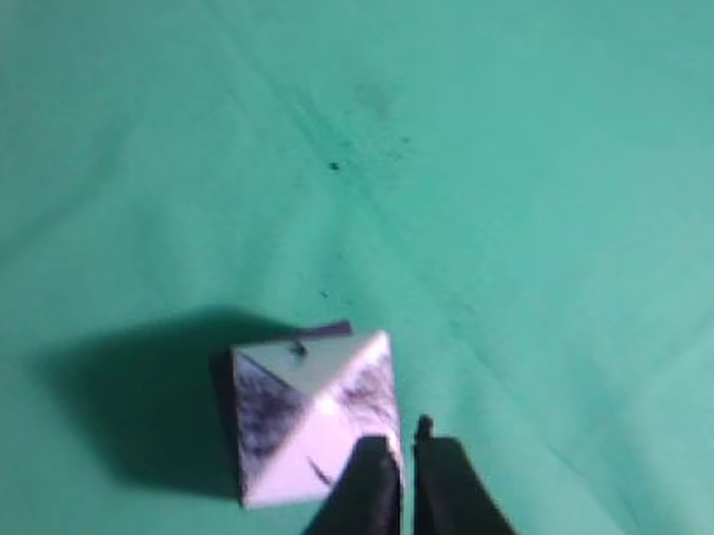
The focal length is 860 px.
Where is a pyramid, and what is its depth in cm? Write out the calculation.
Pixel: (304, 411)
Edges: (238, 425), (397, 408)
Apparent size = √((397 − 238)² + (425 − 408)²) = 160 px
Actual size ≈ 6.1 cm
Distance = focal length × actual size / apparent size = 860 × 6.1 / 160 = 32.8 cm
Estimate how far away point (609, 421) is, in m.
0.416
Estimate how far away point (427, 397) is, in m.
0.406
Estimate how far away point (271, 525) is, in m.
0.382
